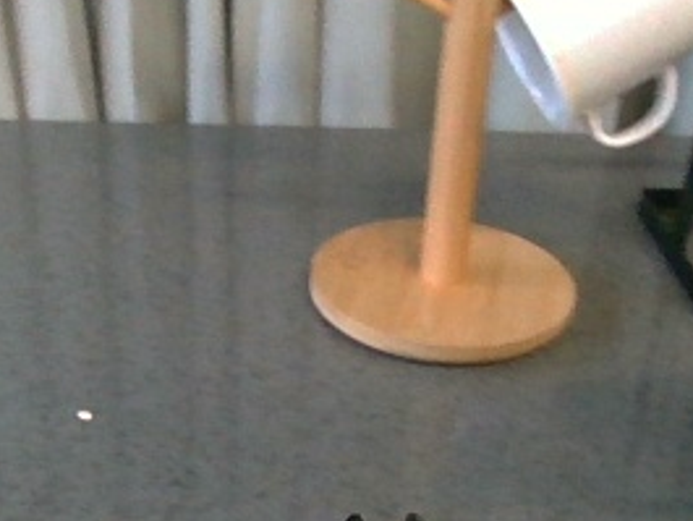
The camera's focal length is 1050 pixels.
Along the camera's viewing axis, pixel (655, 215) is 59 cm out.
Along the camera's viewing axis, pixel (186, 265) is 53 cm out.
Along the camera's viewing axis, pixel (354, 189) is 63 cm out.
